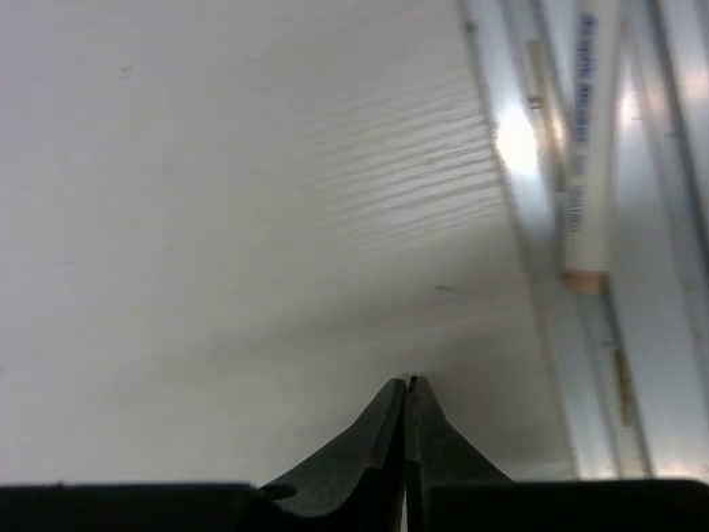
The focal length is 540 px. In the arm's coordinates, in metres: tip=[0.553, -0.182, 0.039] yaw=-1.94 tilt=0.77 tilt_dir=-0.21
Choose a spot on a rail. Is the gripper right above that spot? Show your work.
Rail: at (513, 141)
Where the gripper would land: (412, 384)
Error right in the picture ≈ 0.029 m
Error up in the picture ≈ 0.069 m
Picture right, in the arm's axes = (cos(yaw), sin(yaw)) = (cos(-1.94), sin(-1.94)) = (-0.361, -0.933)
Picture up, in the arm's axes = (-sin(yaw), cos(yaw)) = (0.933, -0.361)
Move = error right × picture right + error up × picture up = 0.029 × (-0.361, -0.933) + 0.069 × (0.933, -0.361) = (0.054, -0.052) m
Target = tip + move = (0.553, -0.182) + (0.054, -0.052) = (0.607, -0.234) m
Distance to move = √(0.054² + (-0.052)²) = 0.075 m
Lined up (within 0.02 m)? 0.075 ≥ 0.02, so no
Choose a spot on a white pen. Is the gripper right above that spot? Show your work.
White pen: at (588, 141)
Where the gripper would land: (412, 384)
Error right in the picture ≈ 0.050 m
Error up in the picture ≈ 0.068 m
Picture right, in the arm's axes = (cos(yaw), sin(yaw)) = (cos(-1.94), sin(-1.94)) = (-0.361, -0.933)
Picture up, in the arm's axes = (-sin(yaw), cos(yaw)) = (0.933, -0.361)
Move = error right × picture right + error up × picture up = 0.050 × (-0.361, -0.933) + 0.068 × (0.933, -0.361) = (0.045, -0.071) m
Target = tip + move = (0.553, -0.182) + (0.045, -0.071) = (0.598, -0.253) m
Distance to move = √(0.045² + (-0.071)²) = 0.084 m
Lined up (within 0.02 m)? 0.084 ≥ 0.02, so no
